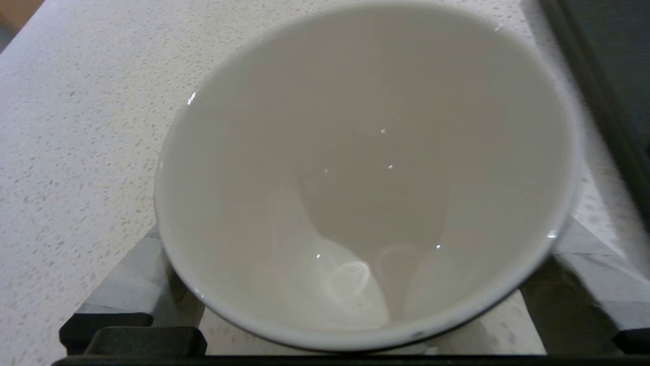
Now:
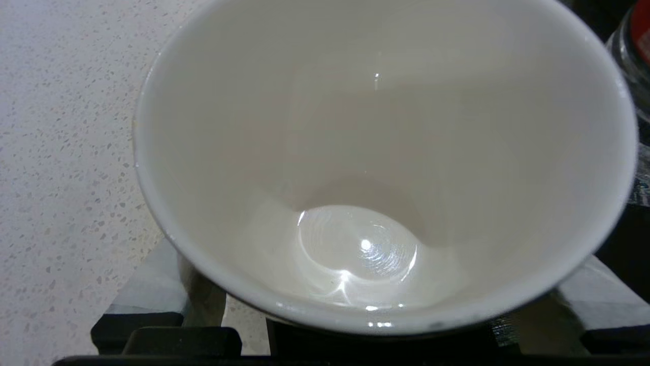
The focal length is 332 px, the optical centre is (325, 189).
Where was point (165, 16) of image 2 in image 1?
out of view
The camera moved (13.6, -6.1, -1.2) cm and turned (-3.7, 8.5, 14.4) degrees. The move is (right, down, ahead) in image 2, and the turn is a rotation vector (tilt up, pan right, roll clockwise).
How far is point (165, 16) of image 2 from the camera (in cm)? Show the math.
In image 1: out of view, so can't triangulate
Depth ≈ 27.0 cm
